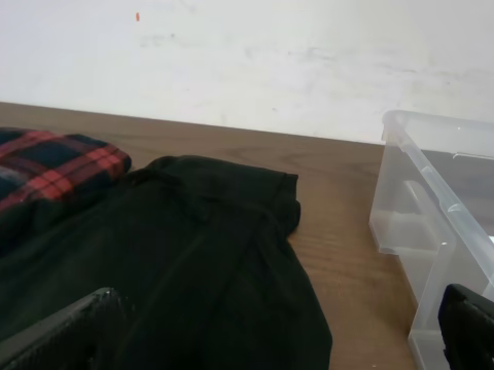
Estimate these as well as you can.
need to line the fingers up with the container at (485,215), which way, left or right?
right
Determine whether the plaid garment at (9,165) is within 23 centimetres of the end-effector fingertips.
no
Given the gripper's current pointing direction, how far ahead of the fingertips is the black garment at (174,237), in centimeters? A rough figure will do. Leave out the unit.
16
The black garment at (174,237), left or right of the fingertips, and how much, in centimeters? A rough figure will do. Leave out the unit. Positive means left.
8
If the hand keeps moving straight where it points, how far until the fingertips are level with the container at (485,215), in centimeters? A rough figure will do. Leave out the unit.
29
